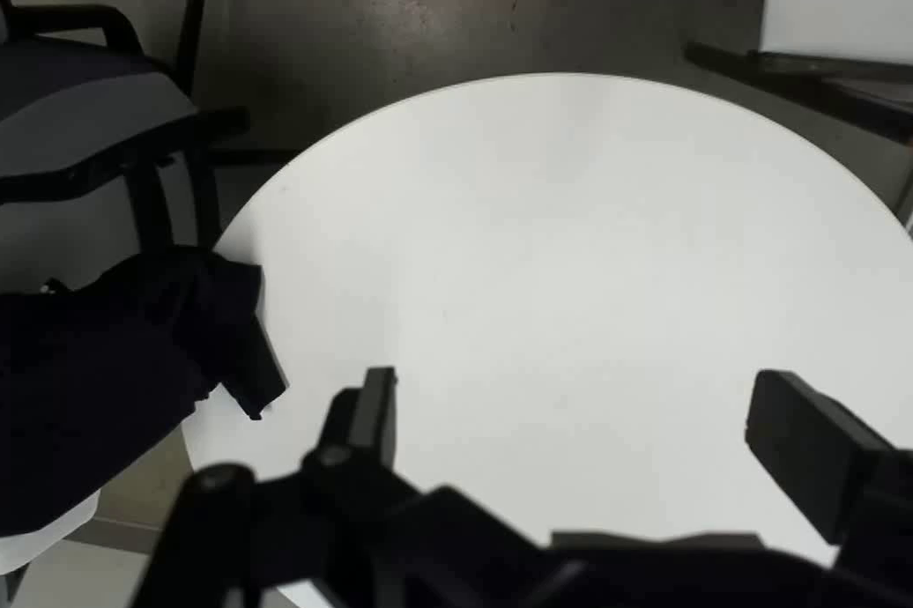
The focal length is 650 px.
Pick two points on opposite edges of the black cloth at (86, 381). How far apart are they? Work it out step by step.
True size ≈ 15.8 cm
Edges: (44, 294), (127, 465)
Size in pixels = √((127 − 44)² + (465 − 294)²) = 190 px
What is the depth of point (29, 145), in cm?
69.0
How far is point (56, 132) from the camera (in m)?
0.739
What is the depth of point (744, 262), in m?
0.611
